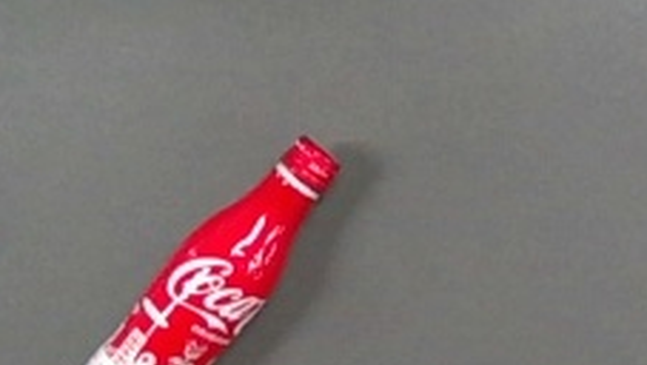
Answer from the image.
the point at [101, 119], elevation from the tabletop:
0.0 cm
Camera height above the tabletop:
59.3 cm
